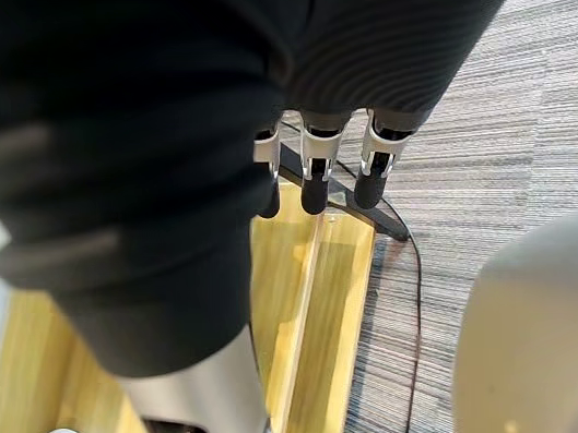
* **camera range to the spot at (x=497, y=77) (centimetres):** 55.8
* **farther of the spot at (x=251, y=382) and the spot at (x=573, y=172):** spot at (x=573, y=172)
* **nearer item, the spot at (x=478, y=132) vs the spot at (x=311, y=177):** spot at (x=311, y=177)
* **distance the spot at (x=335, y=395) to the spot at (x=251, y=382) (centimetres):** 52.5
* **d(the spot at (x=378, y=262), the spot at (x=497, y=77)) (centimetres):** 37.4
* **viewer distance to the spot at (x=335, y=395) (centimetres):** 51.1
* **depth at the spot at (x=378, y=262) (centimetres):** 61.7
